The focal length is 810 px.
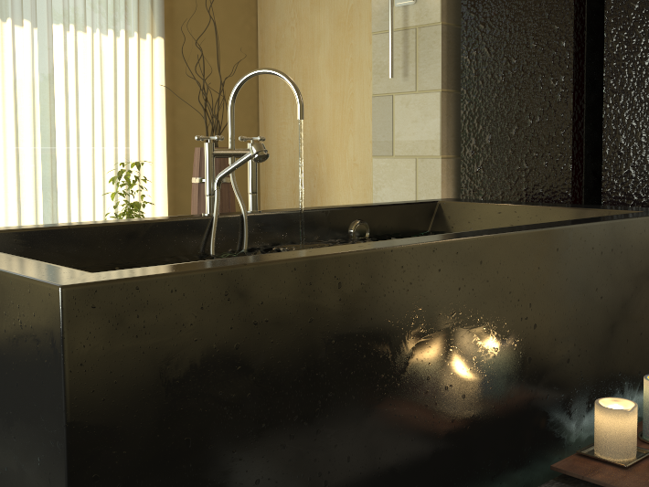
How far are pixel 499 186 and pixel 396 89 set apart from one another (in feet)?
2.53

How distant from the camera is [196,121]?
502cm

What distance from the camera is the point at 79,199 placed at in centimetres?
454

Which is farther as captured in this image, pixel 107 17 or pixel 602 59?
pixel 107 17

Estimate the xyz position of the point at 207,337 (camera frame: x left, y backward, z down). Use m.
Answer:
(0.20, -1.38, 0.16)

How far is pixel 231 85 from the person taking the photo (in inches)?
204

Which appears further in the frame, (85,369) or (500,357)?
(500,357)

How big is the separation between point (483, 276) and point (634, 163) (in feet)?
4.86

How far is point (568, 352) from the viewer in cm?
213

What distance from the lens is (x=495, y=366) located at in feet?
6.32

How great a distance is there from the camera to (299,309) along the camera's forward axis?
4.95ft

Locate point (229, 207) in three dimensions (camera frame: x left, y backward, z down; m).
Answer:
(0.49, -4.28, -0.19)

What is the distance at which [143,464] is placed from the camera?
1.32 meters

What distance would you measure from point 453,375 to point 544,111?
1836 millimetres

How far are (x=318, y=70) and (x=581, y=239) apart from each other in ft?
9.78

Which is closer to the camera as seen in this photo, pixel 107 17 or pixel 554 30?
pixel 554 30

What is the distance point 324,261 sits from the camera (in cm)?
154

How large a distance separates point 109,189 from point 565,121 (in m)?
2.60

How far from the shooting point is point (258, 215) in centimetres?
264

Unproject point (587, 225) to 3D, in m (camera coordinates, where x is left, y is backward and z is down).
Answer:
(-0.71, -2.15, -0.05)

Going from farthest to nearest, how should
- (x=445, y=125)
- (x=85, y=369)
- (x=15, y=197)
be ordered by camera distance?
(x=15, y=197)
(x=445, y=125)
(x=85, y=369)

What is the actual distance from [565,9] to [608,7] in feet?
0.64

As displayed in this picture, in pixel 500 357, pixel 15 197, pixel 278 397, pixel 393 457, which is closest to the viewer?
pixel 278 397
